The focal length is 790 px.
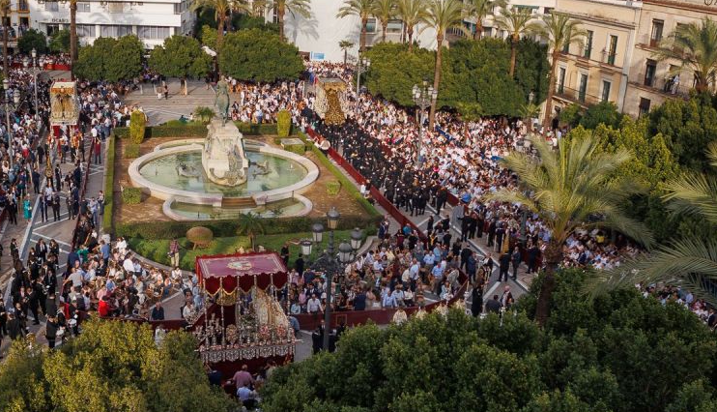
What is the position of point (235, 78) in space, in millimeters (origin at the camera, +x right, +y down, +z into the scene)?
(-8312, -8563, 52843)

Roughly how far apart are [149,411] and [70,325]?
880 cm

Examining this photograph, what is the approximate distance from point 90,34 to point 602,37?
139 ft

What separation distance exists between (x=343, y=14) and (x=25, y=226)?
1582 inches

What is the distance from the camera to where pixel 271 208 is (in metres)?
30.8

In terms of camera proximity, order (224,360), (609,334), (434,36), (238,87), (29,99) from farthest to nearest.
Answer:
(434,36), (238,87), (29,99), (224,360), (609,334)

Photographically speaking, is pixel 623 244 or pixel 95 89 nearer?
pixel 623 244

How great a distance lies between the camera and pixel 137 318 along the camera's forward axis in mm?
19496

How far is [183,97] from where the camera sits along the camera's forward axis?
5386cm

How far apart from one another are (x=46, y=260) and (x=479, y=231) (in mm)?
14497

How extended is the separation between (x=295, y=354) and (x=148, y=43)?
5373 centimetres

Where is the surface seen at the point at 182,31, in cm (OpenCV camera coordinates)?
(-1598, -1580, 7082)

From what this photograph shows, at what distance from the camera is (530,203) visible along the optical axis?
56.0 feet

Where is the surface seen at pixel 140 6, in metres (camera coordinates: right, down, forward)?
(-18.53, -16.97, 66.32)

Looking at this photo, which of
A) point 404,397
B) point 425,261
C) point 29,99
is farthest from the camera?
point 29,99

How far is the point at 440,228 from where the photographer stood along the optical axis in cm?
2652

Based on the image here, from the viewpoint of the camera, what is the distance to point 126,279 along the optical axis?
21.4 metres

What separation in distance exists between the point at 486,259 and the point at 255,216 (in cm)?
868

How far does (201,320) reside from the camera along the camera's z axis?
18937 millimetres

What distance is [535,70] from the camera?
44.1m

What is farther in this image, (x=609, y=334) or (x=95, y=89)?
(x=95, y=89)

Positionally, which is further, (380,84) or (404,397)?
(380,84)

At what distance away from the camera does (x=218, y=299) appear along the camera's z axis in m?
18.8
